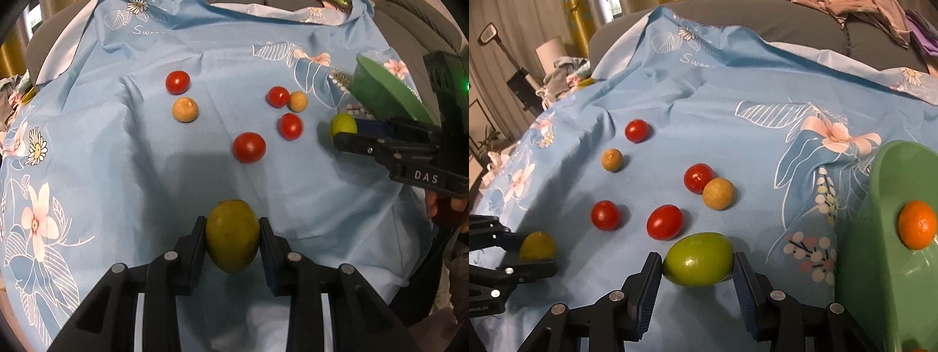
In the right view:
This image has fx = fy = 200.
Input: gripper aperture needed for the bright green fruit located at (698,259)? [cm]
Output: It measures about 4.0 centimeters.
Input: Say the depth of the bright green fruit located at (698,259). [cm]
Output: It's roughly 10.7 centimeters from the lens.
